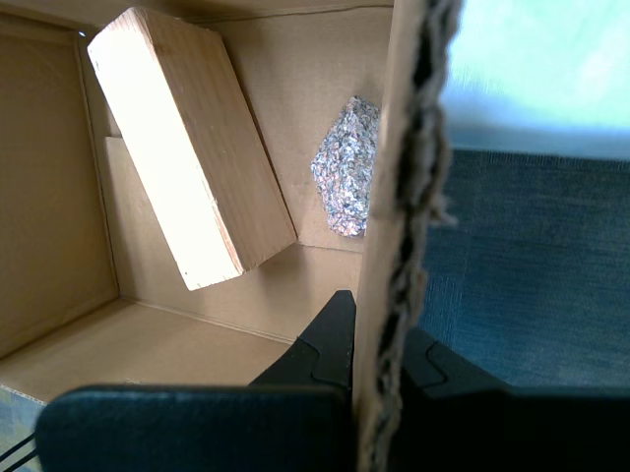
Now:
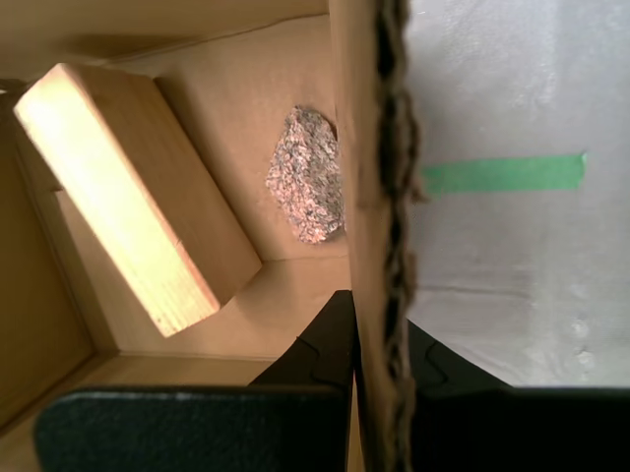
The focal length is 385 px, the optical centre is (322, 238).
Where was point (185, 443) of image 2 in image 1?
on the gripper
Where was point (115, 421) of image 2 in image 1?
on the gripper
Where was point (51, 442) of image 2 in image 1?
on the gripper
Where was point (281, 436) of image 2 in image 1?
on the gripper
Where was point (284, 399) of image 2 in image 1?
on the gripper
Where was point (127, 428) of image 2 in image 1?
on the gripper
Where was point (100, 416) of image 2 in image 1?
on the gripper
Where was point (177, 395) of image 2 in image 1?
on the gripper
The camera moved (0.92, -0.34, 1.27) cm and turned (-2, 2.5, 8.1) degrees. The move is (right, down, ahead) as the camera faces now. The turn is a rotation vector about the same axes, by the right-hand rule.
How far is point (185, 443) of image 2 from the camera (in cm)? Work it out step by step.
In image 1: it moves with the camera, so can't triangulate
Depth by eye ≈ 3.6 cm
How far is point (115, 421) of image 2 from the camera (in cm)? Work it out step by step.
In image 1: it moves with the camera, so can't triangulate
Depth by eye ≈ 3.5 cm
